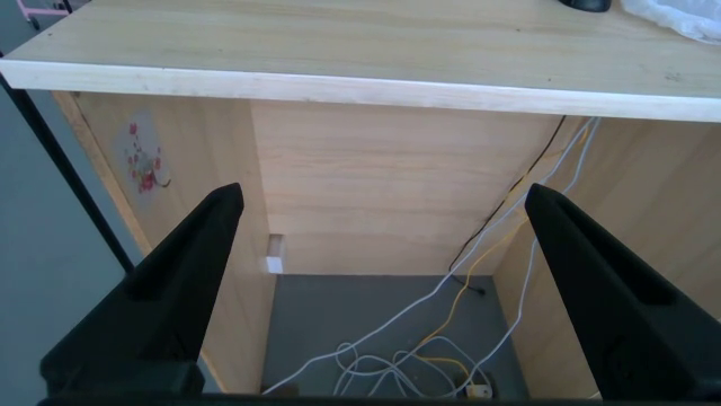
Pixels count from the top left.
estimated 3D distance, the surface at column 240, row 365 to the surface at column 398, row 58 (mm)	730
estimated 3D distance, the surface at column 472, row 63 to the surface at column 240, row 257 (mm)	616
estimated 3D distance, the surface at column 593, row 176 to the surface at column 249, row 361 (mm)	880
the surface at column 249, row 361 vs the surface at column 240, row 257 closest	surface at column 240, row 257
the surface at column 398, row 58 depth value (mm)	232
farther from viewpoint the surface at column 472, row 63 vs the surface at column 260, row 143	surface at column 260, row 143
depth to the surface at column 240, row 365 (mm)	768
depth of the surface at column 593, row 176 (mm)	832
